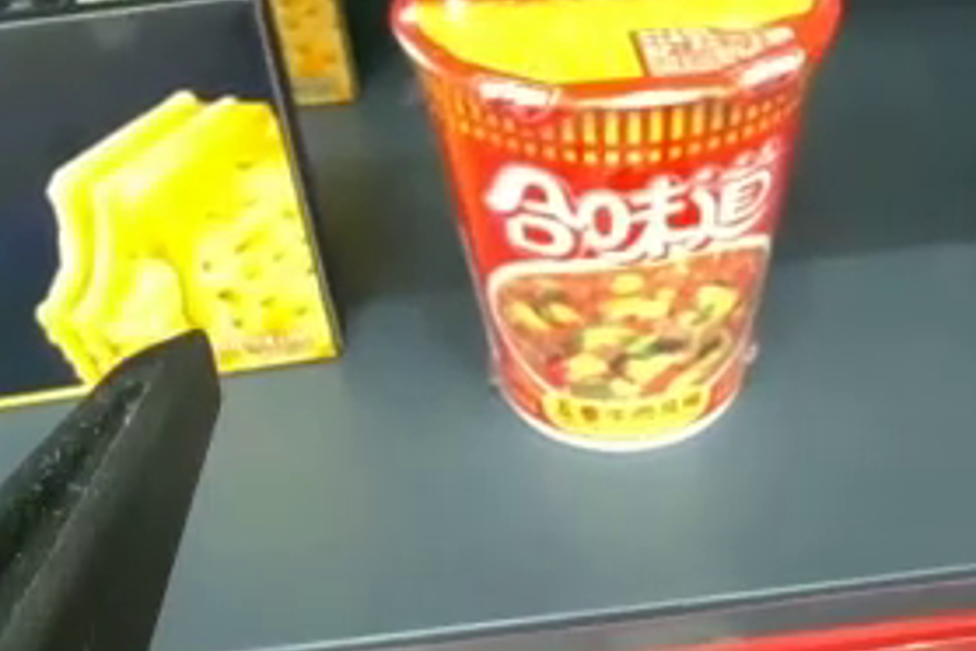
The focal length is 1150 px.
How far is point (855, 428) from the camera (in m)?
0.301
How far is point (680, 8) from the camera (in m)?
0.239
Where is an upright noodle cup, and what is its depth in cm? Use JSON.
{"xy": [624, 183], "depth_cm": 22.9}
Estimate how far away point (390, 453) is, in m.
0.300
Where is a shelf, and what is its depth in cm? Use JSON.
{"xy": [956, 512], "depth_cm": 27.9}
